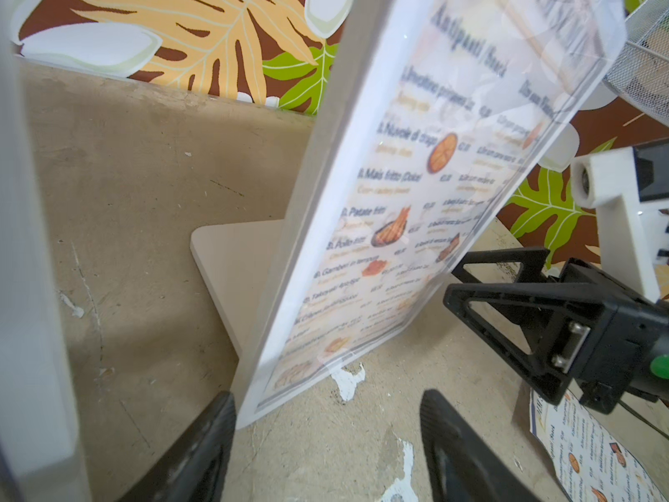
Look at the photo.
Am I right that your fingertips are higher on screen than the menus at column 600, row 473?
Yes
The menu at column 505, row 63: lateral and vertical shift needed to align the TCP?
5.8 cm right, then 9.7 cm up
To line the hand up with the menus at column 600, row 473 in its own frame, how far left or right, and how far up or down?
27.0 cm right, then 22.9 cm down
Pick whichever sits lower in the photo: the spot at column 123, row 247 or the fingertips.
The fingertips
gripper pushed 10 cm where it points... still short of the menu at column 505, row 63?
No
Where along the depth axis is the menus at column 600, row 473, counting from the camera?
28.2 cm
